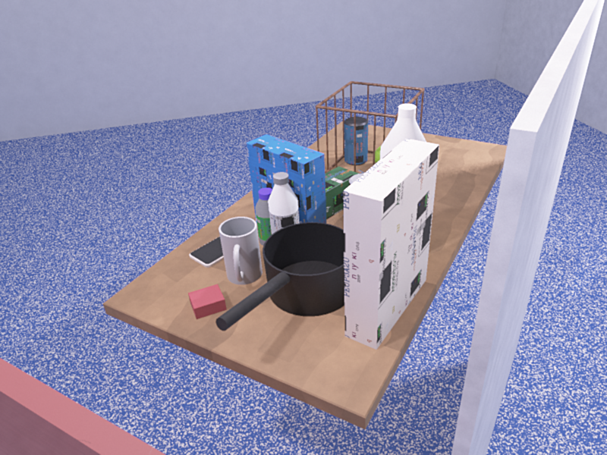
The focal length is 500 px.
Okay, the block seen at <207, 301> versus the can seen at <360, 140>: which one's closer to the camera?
The block.
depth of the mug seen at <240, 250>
932 mm.
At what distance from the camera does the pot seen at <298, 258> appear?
1015 mm.
